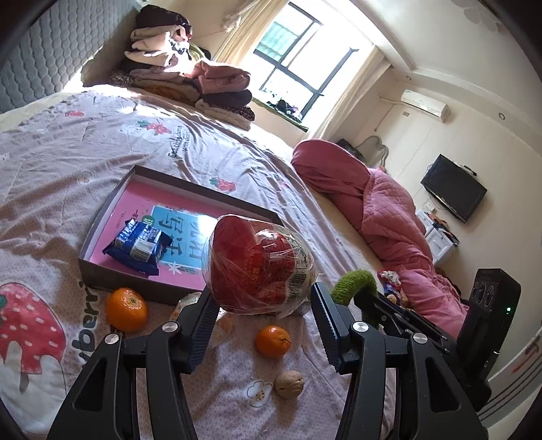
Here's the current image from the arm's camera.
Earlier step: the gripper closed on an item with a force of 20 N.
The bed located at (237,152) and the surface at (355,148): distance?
They're about 124.0 in apart.

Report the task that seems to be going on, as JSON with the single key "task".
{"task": "picking up items from a bed and placing them in a box"}

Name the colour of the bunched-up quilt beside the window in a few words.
Dusty pink

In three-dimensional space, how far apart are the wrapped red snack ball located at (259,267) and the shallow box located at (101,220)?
It's about 8.8 in.

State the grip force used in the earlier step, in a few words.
20 N

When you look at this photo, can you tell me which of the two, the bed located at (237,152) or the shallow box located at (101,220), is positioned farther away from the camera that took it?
I'd go with the bed.

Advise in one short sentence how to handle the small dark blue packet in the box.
Pinch it lightly by an edge so the contents aren't crushed.

